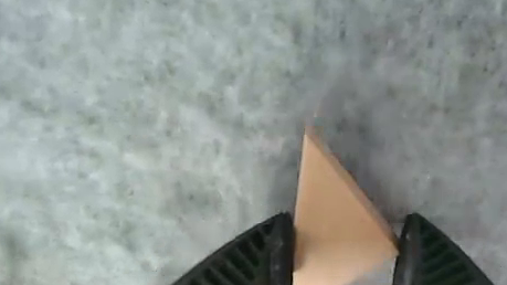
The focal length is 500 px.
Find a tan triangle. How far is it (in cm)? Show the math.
Position in the image: (333, 230)
Edges: (294, 222), (393, 233)
Span in pixels = √((393 − 294)² + (233 − 222)²) = 100 px
Physical span ≈ 2.3 cm
Depth = focal length × physical span / span in pixels = 500 × 2.3 / 100 = 11.5 cm
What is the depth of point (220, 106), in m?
0.116
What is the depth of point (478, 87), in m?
0.112
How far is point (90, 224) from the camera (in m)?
0.127
